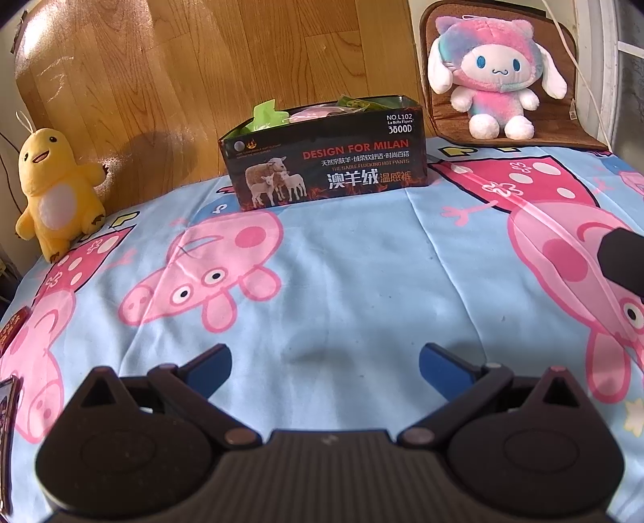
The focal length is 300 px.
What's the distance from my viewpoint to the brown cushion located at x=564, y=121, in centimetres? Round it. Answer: About 41 centimetres
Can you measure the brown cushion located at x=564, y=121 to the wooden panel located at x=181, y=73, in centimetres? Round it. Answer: About 73 centimetres
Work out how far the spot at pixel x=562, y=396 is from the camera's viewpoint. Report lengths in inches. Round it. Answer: About 3 inches
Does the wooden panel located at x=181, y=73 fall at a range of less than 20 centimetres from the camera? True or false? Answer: False
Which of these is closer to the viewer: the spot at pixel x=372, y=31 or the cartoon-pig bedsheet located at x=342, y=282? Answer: The cartoon-pig bedsheet located at x=342, y=282
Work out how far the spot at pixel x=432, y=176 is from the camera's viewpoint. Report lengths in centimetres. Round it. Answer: About 30 centimetres
